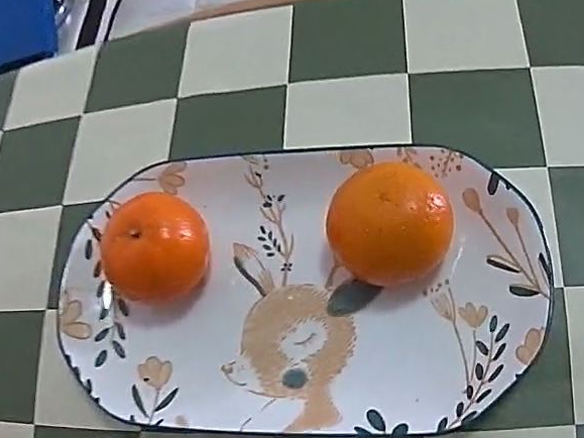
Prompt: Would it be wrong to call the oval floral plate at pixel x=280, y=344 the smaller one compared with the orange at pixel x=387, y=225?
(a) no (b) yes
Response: (b) yes

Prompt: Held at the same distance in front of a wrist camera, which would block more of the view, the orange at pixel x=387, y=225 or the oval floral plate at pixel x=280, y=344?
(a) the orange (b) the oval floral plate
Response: (b) the oval floral plate

